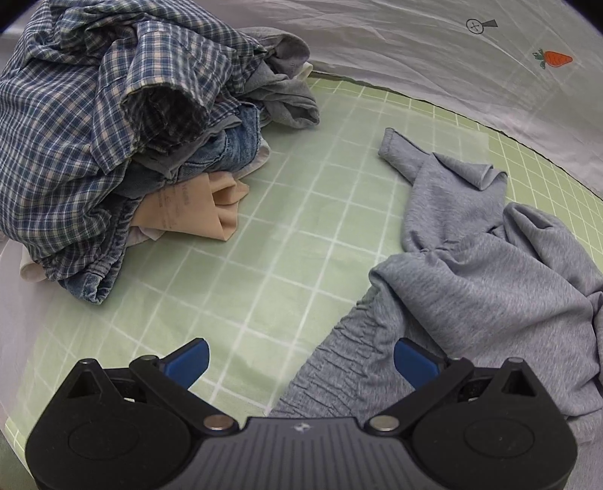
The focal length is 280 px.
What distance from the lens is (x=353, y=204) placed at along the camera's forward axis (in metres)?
0.252

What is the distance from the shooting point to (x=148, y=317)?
205 millimetres

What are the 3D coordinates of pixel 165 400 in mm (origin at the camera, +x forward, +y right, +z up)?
(67, -38, -36)

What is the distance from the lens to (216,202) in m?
0.242

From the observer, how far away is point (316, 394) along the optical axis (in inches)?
6.47

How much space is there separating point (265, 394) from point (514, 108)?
54.2 cm

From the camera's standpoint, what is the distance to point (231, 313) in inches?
8.13

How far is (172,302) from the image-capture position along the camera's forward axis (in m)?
0.211

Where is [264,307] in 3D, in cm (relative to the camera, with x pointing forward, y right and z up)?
(20.8, -2.7, -2.5)

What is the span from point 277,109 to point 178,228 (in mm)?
175

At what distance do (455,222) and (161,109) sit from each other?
0.810 ft

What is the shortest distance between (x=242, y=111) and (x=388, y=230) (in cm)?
18.2

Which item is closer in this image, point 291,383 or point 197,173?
point 291,383

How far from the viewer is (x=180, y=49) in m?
0.120

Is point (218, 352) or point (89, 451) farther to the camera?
point (218, 352)

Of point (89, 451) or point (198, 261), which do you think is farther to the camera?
point (198, 261)

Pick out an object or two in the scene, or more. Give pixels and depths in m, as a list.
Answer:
- green checked sheet (286, 234): 0.238 m
- crumpled grey garment (490, 271): 0.156 m

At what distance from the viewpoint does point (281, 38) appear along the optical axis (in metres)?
0.219
